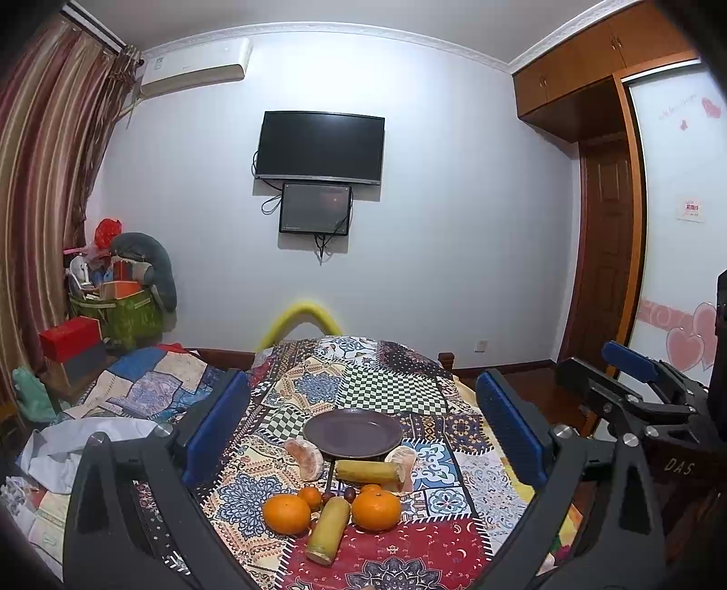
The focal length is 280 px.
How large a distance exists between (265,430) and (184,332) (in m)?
1.507

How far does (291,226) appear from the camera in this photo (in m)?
1.480

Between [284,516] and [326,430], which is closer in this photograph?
[284,516]

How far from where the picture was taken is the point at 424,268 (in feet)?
5.635

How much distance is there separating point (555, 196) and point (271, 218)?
6.919 ft

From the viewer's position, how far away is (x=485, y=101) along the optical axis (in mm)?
1534

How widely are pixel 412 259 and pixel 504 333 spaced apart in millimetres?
960

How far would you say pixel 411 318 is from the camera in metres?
1.774

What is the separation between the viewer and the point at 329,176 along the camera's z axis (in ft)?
4.758

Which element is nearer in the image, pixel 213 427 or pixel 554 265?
pixel 213 427

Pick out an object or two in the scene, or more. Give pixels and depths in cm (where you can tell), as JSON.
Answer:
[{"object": "green basket", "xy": [122, 312]}, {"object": "dark purple plate", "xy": [353, 431], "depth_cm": 51.3}, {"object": "patchwork-cloth table", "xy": [409, 386], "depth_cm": 72.0}]

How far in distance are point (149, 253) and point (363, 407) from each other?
1.524 meters

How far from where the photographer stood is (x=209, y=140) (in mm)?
1356

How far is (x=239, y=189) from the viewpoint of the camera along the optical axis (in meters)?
1.458

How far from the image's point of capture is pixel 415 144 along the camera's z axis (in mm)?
1548

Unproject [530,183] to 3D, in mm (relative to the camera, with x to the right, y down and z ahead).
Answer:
(1246, -818, 1706)

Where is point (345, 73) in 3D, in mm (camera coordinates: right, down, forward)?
(-123, -1405, 1384)

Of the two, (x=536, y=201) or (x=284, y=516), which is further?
(x=536, y=201)
